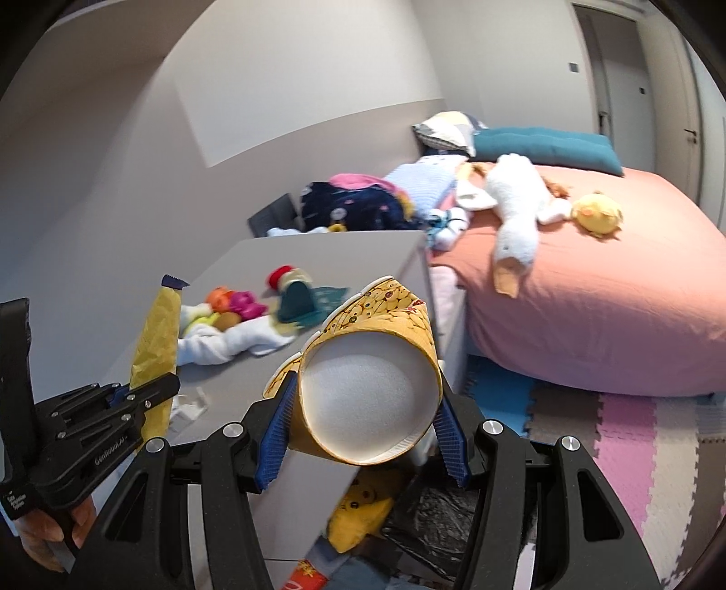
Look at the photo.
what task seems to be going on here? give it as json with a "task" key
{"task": "holding a crumpled patterned paper item in the gripper, maybe to tidy up the room"}
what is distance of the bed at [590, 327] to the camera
approximately 61.3cm
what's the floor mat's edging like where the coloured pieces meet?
jagged, interlocking puzzle-style teeth
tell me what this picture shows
a bedroom with stuffed toys on a bed and a cluttered grey surface, seen from behind a black gripper that's holding something papery.
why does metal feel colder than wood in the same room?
metal conducts heat away from your skin faster than wood does.
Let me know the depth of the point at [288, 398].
approximately 9.1cm
